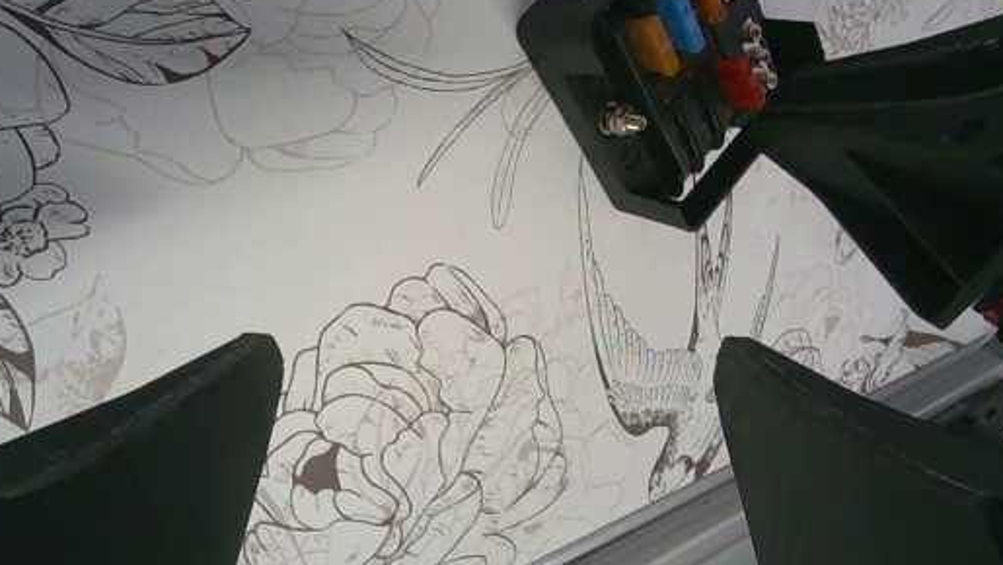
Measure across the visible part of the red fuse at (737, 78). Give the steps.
Actual size ~ 1.8 cm
Edges: (729, 57), (750, 110)
Apparent size = sqrt((750 - 729)**2 + (110 - 57)**2) = 57 px
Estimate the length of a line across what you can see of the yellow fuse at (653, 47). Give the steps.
Actual size ~ 1.8 cm
Edges: (642, 17), (664, 75)
Apparent size = sqrt((664 - 642)**2 + (75 - 17)**2) = 62 px
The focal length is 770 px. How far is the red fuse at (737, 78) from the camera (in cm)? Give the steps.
Depth = focal length * actual size / apparent size = 770 * 1.8 / 57 = 24.3 cm
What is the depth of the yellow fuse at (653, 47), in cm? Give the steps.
Depth = focal length * actual size / apparent size = 770 * 1.8 / 62 = 22.4 cm
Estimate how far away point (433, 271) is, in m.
0.234
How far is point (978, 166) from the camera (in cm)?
17.8
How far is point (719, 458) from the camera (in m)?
0.358
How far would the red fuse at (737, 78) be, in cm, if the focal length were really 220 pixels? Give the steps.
Depth = focal length * actual size / apparent size = 220 * 1.8 / 57 = 6.9 cm
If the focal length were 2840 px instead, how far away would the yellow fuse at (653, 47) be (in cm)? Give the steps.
Depth = focal length * actual size / apparent size = 2840 * 1.8 / 62 = 82.5 cm
